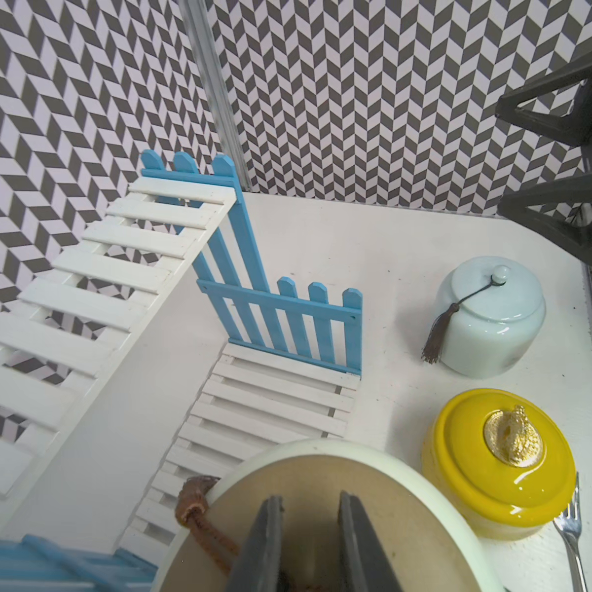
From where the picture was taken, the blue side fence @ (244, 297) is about 16.3 in away.
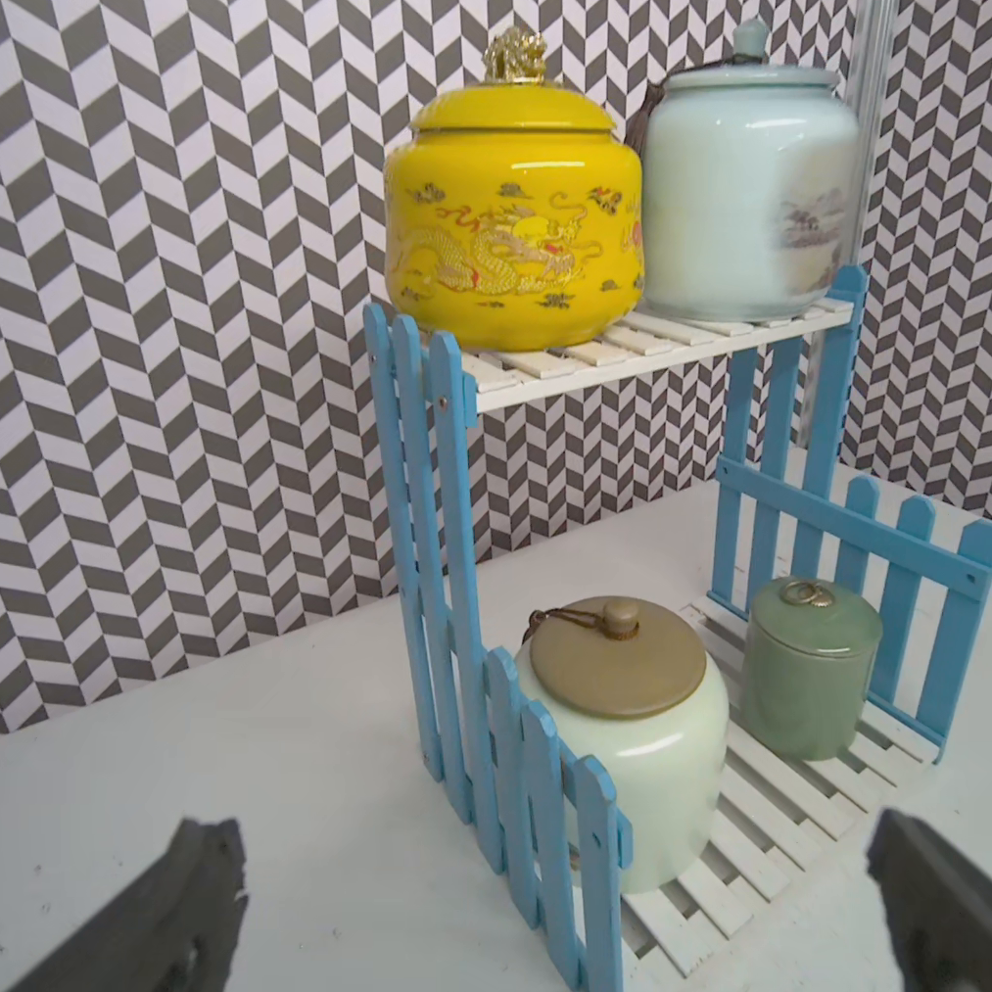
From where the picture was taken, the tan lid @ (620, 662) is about 14.4 in away.
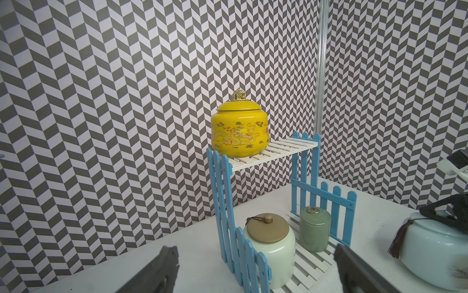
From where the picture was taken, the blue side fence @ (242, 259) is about 13.1 in away.
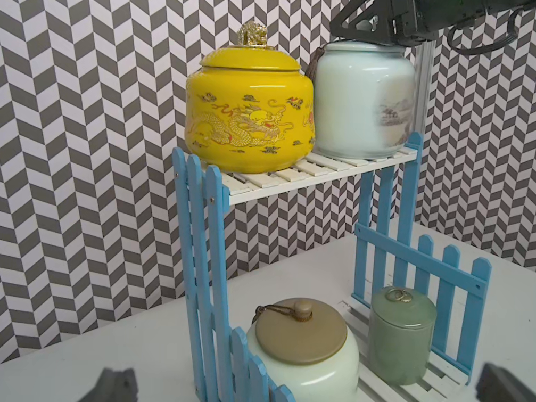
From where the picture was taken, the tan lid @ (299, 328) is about 15.2 in away.
